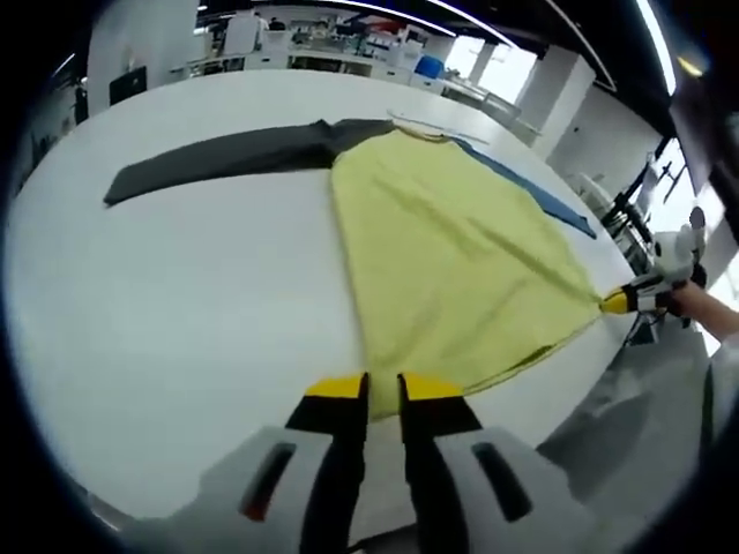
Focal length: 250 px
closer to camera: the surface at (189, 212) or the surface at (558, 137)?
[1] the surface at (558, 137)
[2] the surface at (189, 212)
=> [2] the surface at (189, 212)
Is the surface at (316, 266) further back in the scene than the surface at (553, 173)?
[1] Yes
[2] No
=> [2] No
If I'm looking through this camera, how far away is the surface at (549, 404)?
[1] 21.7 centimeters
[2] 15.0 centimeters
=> [2] 15.0 centimeters
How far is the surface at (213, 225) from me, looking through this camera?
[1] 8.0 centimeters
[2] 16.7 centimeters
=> [2] 16.7 centimeters
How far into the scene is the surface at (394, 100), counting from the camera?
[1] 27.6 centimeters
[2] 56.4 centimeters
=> [2] 56.4 centimeters
